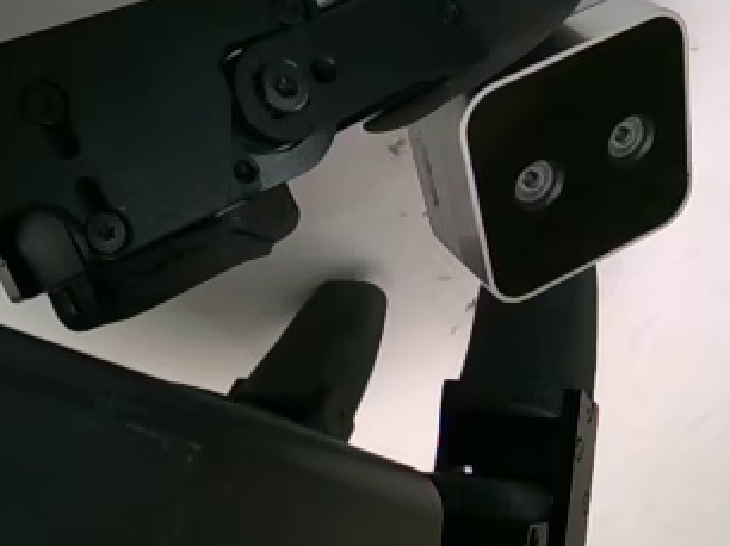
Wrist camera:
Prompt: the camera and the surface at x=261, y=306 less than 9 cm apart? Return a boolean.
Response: false

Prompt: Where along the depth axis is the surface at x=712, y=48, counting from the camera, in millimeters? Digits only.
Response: 209

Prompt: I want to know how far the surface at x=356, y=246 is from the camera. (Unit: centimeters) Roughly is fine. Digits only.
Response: 20

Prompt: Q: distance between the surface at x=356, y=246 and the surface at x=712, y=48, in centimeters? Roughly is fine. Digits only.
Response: 9

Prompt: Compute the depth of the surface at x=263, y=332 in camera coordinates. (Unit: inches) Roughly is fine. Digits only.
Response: 8

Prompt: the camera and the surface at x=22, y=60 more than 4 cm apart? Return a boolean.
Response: true

